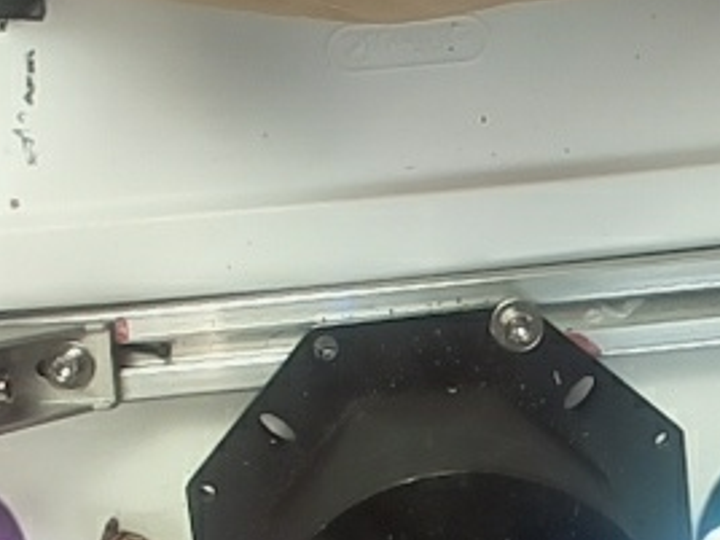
camera to the spot at (108, 385) distance pls
(A) 139 mm
(B) 290 mm
B
Less than 200 mm between the lens and the spot at (479, 49)?
(A) No
(B) Yes
A
Estimate the distance from the camera to the spot at (444, 275).
(A) 293 mm
(B) 1091 mm
(C) 566 mm
(D) 152 mm
A
